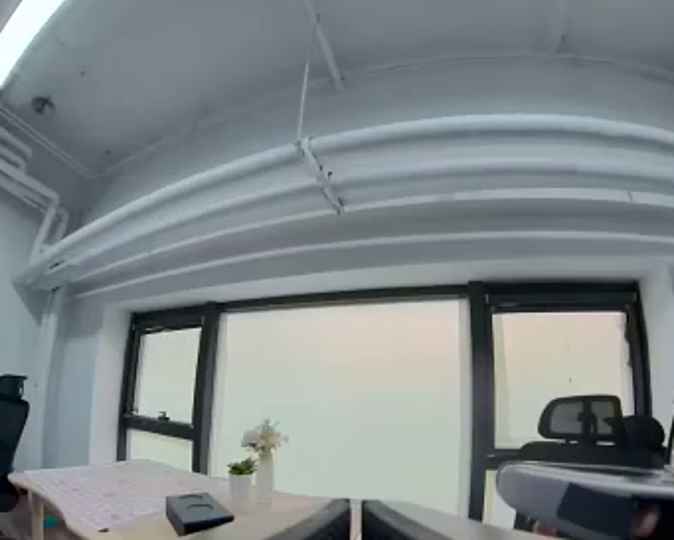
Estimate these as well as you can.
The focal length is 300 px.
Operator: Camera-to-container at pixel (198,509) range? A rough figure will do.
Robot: About 2 feet
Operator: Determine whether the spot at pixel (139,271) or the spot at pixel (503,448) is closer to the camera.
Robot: The spot at pixel (503,448)
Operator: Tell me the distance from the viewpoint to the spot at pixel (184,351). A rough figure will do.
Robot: About 7 feet
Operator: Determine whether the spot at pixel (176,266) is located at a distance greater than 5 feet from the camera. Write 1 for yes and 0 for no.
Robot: 1
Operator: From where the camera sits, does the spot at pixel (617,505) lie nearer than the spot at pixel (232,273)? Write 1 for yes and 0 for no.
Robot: 1
